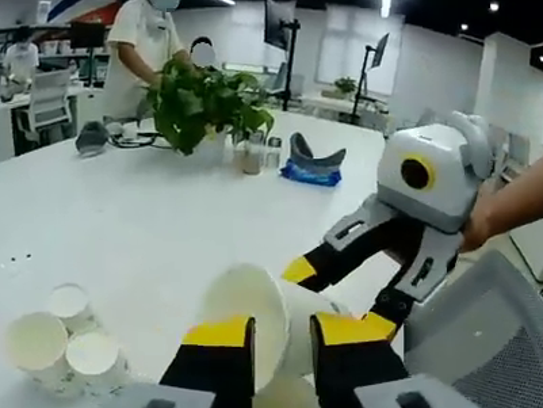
farther from viewpoint the white desk at (111, 222) vs the spot at (84, 60):
The spot at (84, 60)
the spot at (53, 95) compared to the spot at (451, 254), nearer:
The spot at (451, 254)
nearer the camera, the spot at (92, 183) or the spot at (492, 80):
The spot at (92, 183)
further back: the spot at (371, 235) or the spot at (463, 350):
The spot at (463, 350)
the white desk at (111, 222)–the spot at (371, 235) distance:
499 mm
direct distance the spot at (53, 95)–the spot at (451, 254):
3182 mm
